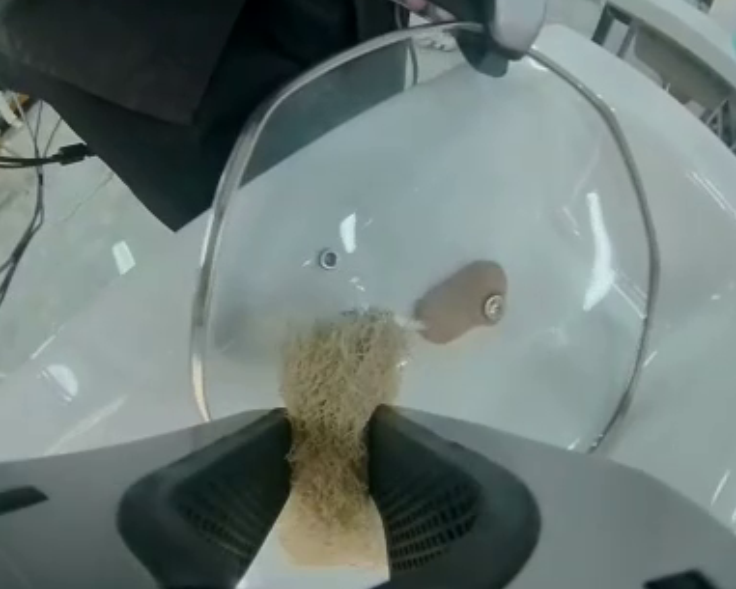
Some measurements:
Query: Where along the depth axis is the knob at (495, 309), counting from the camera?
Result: roughly 167 millimetres
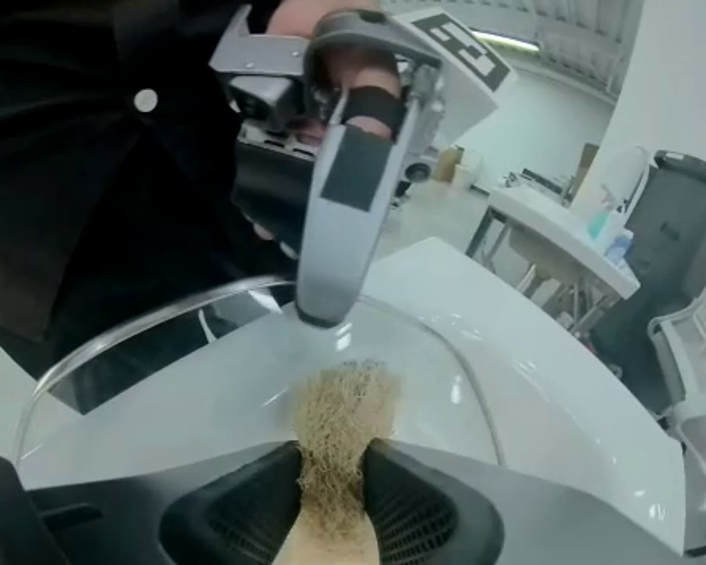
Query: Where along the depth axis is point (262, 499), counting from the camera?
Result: roughly 58 millimetres
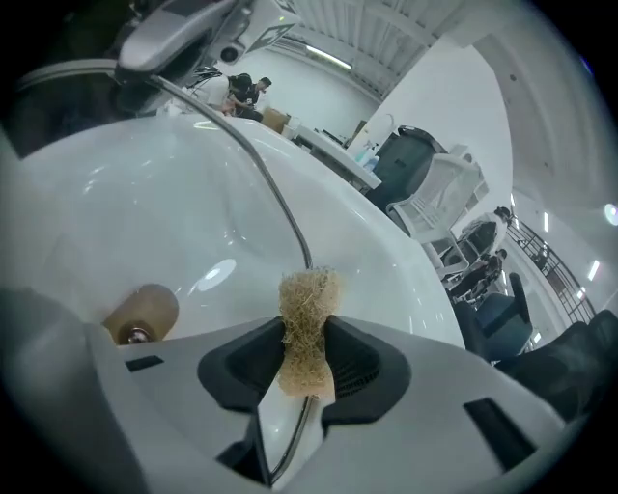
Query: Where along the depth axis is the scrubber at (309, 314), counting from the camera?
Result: roughly 97 millimetres
